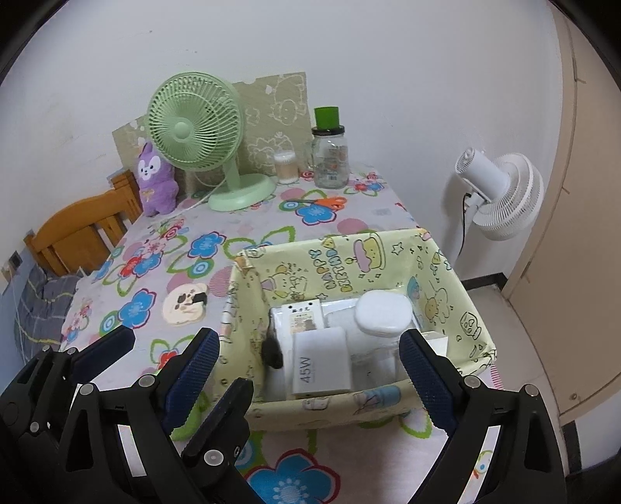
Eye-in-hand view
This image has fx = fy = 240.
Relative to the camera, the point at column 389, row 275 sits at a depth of 25.6 cm.
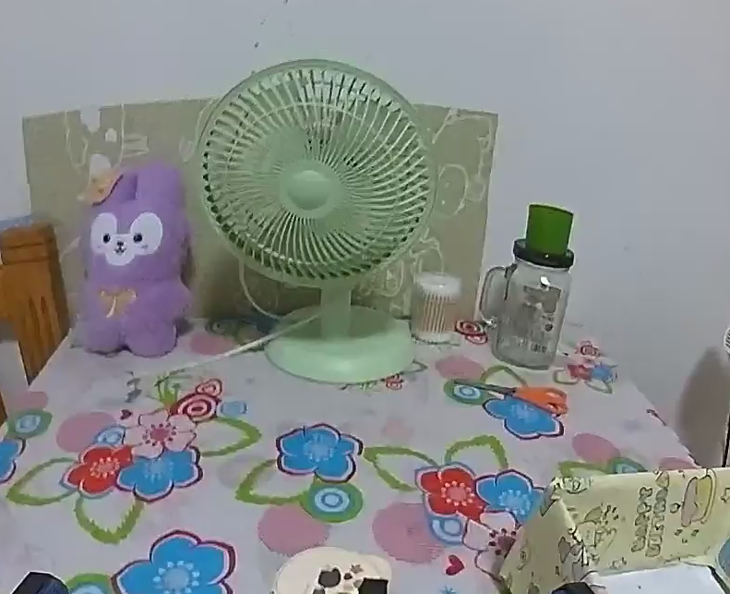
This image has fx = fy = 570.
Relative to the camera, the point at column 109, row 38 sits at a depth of 59.2 cm.
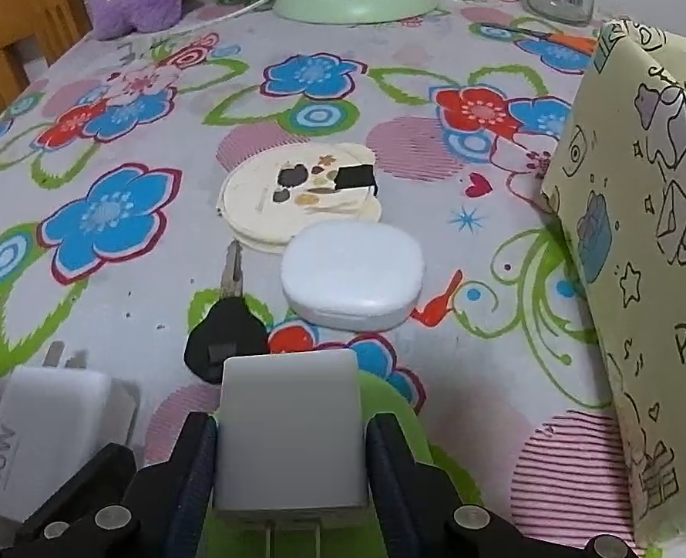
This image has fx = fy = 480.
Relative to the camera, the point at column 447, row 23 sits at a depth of 39.5 cm.
